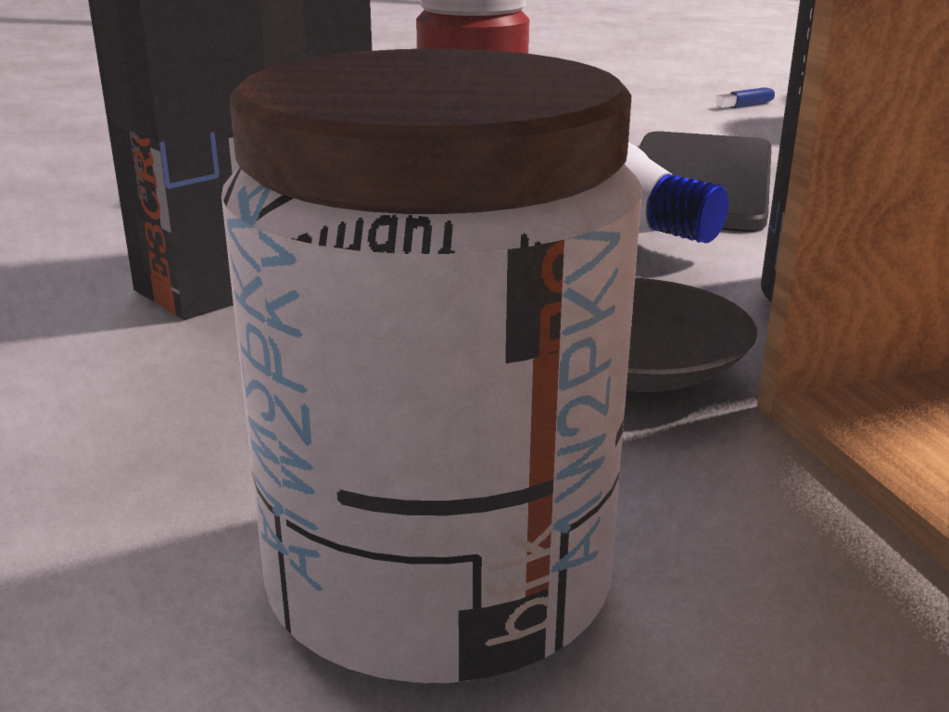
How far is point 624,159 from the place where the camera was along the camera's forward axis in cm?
19.1

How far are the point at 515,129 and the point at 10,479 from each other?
0.198 metres

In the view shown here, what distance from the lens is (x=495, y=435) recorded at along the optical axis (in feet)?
0.607

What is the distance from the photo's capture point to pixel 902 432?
0.974ft

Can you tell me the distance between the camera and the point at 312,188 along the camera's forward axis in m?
0.171

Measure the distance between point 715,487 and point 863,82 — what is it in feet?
0.390

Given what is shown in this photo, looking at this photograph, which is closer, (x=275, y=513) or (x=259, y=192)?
(x=259, y=192)

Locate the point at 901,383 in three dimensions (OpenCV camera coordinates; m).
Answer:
(0.137, 0.009, 0.325)

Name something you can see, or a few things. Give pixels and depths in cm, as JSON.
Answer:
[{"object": "plug", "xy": [745, 97], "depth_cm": 71.1}]

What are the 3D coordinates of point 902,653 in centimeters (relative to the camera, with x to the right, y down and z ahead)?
(9.5, 6.6, 22.6)

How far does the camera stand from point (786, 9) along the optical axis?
1176 millimetres

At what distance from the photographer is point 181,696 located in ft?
0.701

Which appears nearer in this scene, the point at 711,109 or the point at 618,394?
the point at 618,394

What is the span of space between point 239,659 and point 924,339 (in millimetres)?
233

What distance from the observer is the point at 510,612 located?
205 mm

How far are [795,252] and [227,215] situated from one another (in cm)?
17.6

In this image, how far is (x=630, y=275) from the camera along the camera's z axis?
0.649 feet

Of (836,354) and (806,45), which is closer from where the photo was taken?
(836,354)
